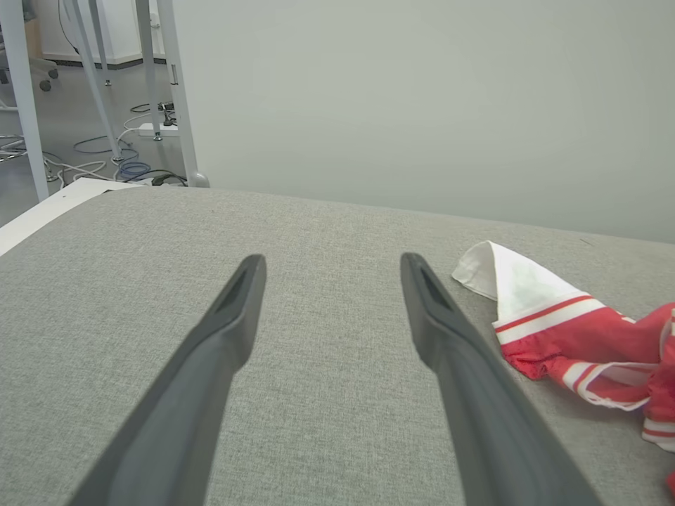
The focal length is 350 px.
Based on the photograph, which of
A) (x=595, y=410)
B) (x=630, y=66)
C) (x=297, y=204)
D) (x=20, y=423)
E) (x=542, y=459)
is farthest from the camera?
(x=630, y=66)

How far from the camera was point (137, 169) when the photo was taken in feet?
4.049

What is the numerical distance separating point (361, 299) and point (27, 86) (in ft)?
3.376

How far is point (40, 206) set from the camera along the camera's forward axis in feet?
2.277

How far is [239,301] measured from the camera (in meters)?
0.082

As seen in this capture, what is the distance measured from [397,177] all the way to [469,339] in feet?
1.984

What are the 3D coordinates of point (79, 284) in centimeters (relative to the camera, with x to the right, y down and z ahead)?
(-22.1, 2.8, 28.0)

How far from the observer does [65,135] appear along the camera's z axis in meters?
1.429

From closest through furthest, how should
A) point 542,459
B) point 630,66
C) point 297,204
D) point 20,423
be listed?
point 542,459 → point 20,423 → point 297,204 → point 630,66

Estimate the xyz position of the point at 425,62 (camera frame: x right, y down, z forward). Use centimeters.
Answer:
(13.6, -29.5, 52.6)

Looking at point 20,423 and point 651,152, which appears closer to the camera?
point 20,423

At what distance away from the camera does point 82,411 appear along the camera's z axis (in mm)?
198

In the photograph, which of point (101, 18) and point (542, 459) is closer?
point (542, 459)

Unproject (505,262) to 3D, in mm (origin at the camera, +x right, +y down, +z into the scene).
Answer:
(126, 7, 264)

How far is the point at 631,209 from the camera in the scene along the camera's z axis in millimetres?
620

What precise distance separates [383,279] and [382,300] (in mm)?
27

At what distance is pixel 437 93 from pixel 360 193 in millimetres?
226

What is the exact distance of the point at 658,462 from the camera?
8.10 inches

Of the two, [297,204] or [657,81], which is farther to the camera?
[657,81]

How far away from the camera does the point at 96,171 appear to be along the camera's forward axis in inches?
46.67

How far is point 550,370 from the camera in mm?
231

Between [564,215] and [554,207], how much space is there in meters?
0.027

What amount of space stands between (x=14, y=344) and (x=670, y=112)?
0.843 meters
